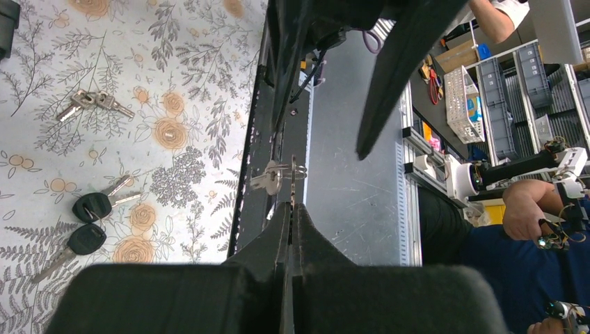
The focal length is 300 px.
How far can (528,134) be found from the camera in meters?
3.309

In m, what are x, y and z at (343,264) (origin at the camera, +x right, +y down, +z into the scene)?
(0.012, 0.024, 0.077)

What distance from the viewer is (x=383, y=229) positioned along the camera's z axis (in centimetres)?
67.9

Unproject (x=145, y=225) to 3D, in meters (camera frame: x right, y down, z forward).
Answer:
(-0.166, 0.061, 0.327)

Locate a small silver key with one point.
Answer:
(268, 179)

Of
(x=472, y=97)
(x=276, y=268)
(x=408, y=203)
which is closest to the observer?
(x=276, y=268)

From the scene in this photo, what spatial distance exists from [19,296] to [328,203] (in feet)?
1.403

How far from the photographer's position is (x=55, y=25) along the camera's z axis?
30.5 centimetres

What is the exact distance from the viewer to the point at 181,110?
38.6 cm

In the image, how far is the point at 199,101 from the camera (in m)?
0.407

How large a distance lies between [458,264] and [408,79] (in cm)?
99.0

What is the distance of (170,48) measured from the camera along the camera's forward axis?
15.47 inches

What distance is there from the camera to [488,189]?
0.983 m

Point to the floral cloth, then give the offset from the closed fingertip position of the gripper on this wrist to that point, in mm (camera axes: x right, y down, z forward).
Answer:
(174, 69), offset (-158, -150, 242)

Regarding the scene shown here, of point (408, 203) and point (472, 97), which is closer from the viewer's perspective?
point (408, 203)

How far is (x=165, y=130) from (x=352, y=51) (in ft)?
1.789

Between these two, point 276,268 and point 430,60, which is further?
point 430,60

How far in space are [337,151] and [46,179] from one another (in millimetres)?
466

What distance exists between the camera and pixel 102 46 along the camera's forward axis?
1.091 ft
